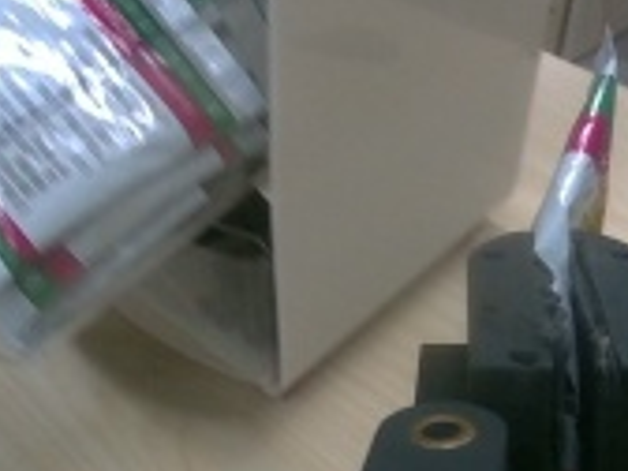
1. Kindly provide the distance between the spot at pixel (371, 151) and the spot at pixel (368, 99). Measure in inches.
roughly 0.8 in
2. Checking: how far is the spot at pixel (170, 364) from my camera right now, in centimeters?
roughly 32.1 cm
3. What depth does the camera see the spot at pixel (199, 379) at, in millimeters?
roughly 315 mm
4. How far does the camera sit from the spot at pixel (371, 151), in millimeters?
roughly 256 mm
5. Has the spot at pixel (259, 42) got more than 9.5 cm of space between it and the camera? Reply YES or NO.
YES
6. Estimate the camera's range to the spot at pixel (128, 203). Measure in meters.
roughly 0.204 m
